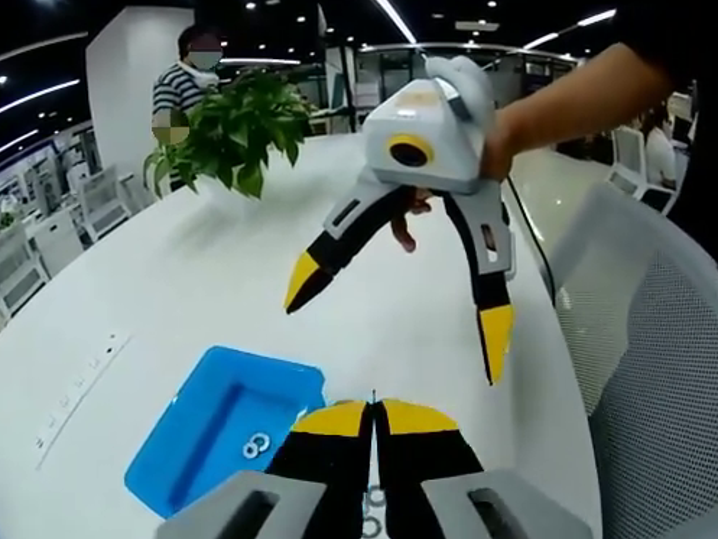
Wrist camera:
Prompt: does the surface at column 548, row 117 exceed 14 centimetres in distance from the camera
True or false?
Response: true

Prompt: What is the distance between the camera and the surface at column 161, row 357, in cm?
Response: about 32.2 centimetres

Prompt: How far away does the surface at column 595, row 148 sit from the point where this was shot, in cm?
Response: about 346.3 centimetres

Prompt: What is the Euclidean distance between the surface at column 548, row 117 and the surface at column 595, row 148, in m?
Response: about 5.141 metres

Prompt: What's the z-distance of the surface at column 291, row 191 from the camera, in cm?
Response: about 81.2 centimetres

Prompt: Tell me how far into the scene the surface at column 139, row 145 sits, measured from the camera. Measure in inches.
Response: about 86.6 inches

